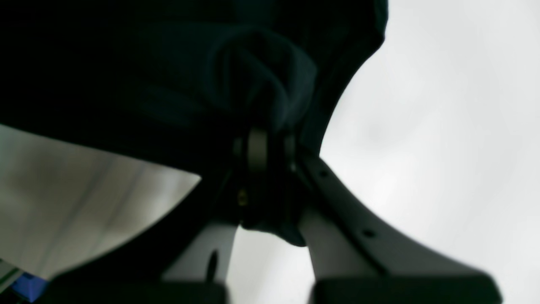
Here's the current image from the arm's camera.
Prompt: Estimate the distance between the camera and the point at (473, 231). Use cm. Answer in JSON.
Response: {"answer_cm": 23.3}

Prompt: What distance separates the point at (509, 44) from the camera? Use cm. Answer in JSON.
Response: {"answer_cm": 20.9}

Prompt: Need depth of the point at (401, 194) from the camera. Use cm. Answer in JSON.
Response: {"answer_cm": 21.7}

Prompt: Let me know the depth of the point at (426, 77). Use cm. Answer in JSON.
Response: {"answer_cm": 20.3}

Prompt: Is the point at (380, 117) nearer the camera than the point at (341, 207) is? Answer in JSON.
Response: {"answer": false}

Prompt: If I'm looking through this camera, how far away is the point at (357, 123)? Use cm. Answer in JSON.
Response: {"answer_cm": 20.0}

